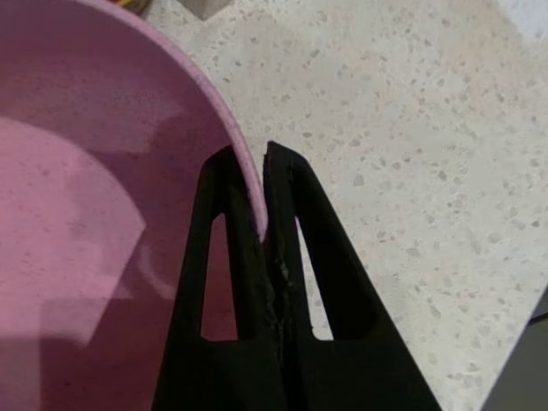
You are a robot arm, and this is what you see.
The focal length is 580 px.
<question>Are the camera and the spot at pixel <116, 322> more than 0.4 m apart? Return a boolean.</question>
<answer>False</answer>
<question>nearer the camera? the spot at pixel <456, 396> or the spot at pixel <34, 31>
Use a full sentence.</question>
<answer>Depth-wise, of the spot at pixel <456, 396> and the spot at pixel <34, 31>, the nearer is the spot at pixel <34, 31>.</answer>
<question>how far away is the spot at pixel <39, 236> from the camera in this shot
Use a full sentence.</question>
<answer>Seen from the camera, the spot at pixel <39, 236> lies at a depth of 0.159 m.</answer>
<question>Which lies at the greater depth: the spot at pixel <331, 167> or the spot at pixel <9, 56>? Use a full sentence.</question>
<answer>Between the spot at pixel <331, 167> and the spot at pixel <9, 56>, the object deeper in the scene is the spot at pixel <331, 167>.</answer>
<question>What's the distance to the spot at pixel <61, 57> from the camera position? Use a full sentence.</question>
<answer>In this image, the depth of the spot at pixel <61, 57> is roughly 0.137 m.</answer>
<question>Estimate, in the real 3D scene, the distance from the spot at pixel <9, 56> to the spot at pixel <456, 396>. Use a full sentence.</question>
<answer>The direct distance between the spot at pixel <9, 56> and the spot at pixel <456, 396> works out to 0.169 m.</answer>
